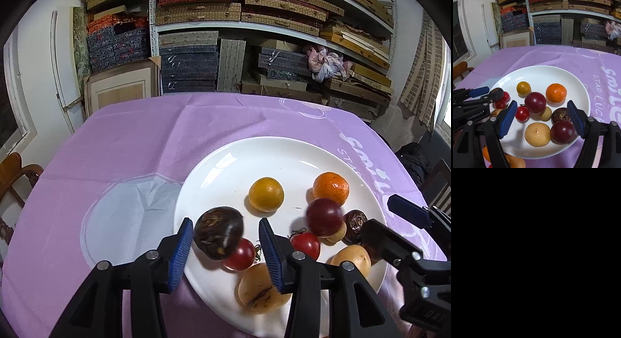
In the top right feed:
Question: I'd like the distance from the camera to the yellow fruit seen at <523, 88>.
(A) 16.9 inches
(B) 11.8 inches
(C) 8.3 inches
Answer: C

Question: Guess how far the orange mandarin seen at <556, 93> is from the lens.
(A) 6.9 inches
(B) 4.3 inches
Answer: A

